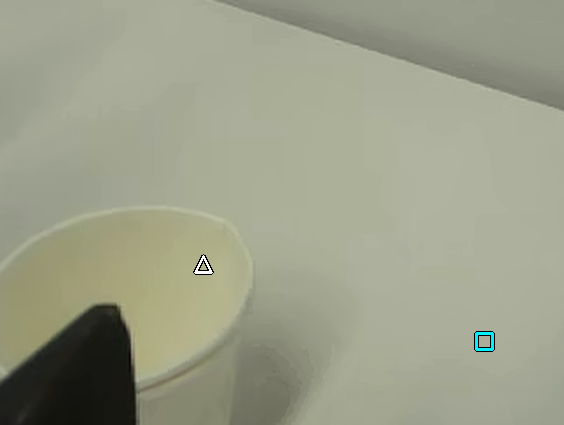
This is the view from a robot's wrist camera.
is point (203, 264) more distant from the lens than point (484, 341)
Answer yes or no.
No
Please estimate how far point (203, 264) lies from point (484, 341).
13.9 centimeters
